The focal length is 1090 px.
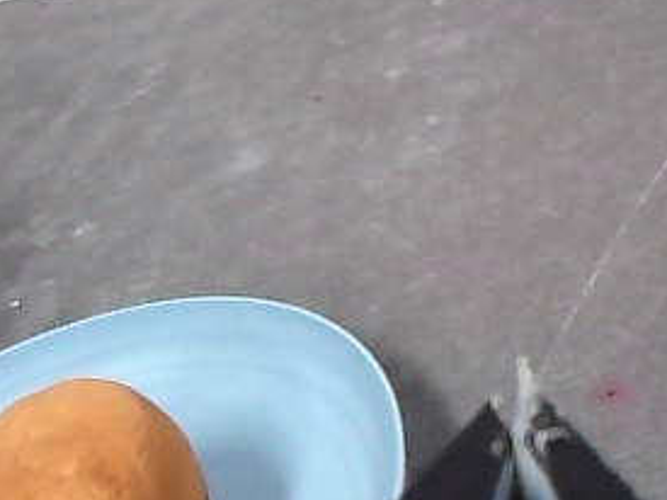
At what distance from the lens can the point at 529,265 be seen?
1.199 ft

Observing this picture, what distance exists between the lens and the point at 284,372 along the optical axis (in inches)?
13.58

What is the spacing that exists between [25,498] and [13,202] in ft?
0.991

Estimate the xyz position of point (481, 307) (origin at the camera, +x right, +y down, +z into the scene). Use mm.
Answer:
(48, 19, 356)

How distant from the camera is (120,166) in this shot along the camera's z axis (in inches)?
21.19

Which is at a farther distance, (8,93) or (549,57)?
(8,93)

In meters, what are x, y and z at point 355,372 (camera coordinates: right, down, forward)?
(0.006, 0.035, 0.320)

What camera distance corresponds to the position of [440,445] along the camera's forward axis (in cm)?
31.2

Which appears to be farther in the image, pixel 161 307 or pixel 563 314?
pixel 161 307

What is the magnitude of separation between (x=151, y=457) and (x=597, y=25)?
1.052 feet

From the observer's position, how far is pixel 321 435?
0.324m

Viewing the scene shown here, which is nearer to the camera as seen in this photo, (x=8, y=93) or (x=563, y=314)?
(x=563, y=314)

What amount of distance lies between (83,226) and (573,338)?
248mm

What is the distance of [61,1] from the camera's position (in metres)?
0.799

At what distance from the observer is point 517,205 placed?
0.397 metres

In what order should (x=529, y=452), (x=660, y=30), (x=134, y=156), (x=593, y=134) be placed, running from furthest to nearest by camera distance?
(x=134, y=156) > (x=660, y=30) > (x=593, y=134) > (x=529, y=452)

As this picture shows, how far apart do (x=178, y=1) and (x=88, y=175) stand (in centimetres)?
22.2

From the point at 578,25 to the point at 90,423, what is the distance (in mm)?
323

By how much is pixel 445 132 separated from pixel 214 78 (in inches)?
6.90

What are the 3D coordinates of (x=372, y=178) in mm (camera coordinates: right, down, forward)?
(16, -29, 450)

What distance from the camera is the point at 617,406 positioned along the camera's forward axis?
0.980ft

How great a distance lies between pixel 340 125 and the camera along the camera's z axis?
0.499m

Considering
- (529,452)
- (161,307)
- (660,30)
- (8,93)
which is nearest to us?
(529,452)
